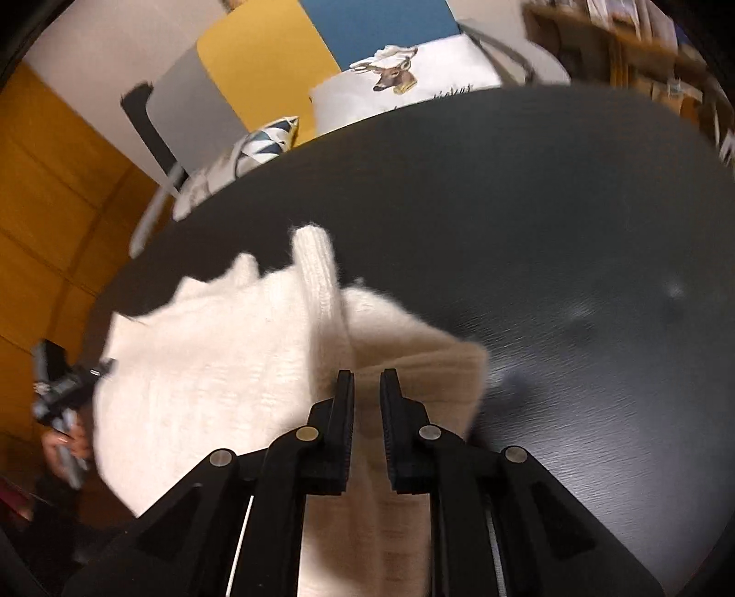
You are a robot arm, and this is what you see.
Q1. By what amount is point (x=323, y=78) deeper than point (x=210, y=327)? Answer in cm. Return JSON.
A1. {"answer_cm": 44.0}

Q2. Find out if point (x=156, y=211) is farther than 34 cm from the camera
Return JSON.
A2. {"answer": true}

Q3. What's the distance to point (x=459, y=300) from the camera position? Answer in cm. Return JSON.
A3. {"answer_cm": 16.9}

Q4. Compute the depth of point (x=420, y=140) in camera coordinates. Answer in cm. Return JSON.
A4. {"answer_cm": 25.3}

